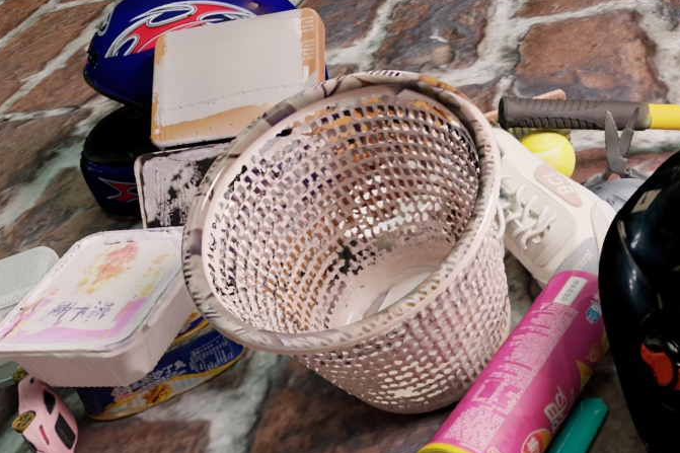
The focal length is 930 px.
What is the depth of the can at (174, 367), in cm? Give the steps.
Edge pixels: (91, 418), (220, 333)
Actual size ≈ 13.5 cm
Size in the image = √((220 − 91)² + (418 − 333)²) = 154 px
Distance = focal length × actual size / size in the image = 930 × 13.5 / 154 = 81.5 cm
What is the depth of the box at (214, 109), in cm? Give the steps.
Edge pixels: (322, 20), (140, 205)
Actual size ≈ 25.3 cm
Size in the image = √((322 − 140)² + (205 − 20)²) = 260 px
Distance = focal length × actual size / size in the image = 930 × 25.3 / 260 = 90.5 cm
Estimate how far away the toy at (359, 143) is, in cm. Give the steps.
Edge pixels: (264, 144), (478, 153)
Actual size ≈ 22.6 cm
Size in the image = √((478 − 264)² + (153 − 144)²) = 214 px
Distance = focal length × actual size / size in the image = 930 × 22.6 / 214 = 98.2 cm
